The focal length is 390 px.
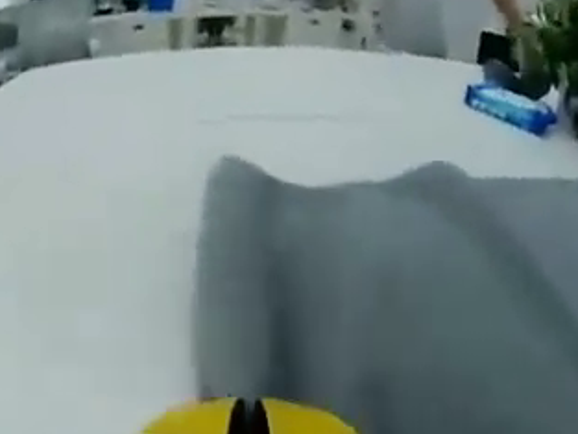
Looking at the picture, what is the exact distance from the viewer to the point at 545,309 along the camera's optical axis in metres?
0.213

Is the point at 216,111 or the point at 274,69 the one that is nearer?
the point at 216,111

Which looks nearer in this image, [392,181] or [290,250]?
[290,250]

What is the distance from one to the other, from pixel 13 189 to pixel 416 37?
2.334 metres

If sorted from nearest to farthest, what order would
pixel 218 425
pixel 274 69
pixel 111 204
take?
pixel 218 425, pixel 111 204, pixel 274 69

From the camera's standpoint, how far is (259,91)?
59.2 cm

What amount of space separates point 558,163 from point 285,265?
456mm

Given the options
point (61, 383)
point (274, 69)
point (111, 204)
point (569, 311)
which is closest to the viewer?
point (61, 383)

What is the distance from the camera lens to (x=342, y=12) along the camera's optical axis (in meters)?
2.834

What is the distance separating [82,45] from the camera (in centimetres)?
184.7

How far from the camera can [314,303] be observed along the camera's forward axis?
20.5cm

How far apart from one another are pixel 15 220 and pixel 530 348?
0.384m

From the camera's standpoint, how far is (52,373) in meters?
0.160

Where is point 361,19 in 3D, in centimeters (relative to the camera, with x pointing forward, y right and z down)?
(268.3, 57.9, -149.0)

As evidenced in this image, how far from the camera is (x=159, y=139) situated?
0.412 meters

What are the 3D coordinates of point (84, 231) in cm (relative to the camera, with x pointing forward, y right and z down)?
(26.2, -15.1, 1.0)

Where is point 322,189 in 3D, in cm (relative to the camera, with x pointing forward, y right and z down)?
(31.6, 2.7, -2.2)

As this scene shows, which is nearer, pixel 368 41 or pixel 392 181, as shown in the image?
pixel 392 181

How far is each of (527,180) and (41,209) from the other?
1.600 feet

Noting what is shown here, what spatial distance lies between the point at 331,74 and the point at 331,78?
0.124 feet

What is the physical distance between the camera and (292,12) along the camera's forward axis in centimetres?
245.9

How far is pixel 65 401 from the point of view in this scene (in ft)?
0.489

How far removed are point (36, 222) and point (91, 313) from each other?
0.125m
